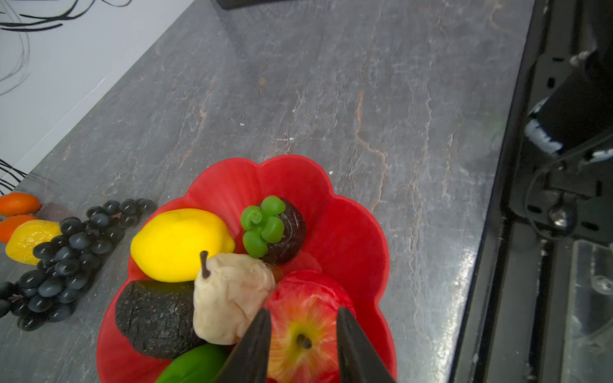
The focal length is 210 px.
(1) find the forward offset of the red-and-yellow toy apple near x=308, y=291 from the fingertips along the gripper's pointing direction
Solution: 0.030 m
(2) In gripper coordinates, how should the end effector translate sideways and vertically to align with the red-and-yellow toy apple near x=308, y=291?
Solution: 0.002 m right, then 0.022 m down
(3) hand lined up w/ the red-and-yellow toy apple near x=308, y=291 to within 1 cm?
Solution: no
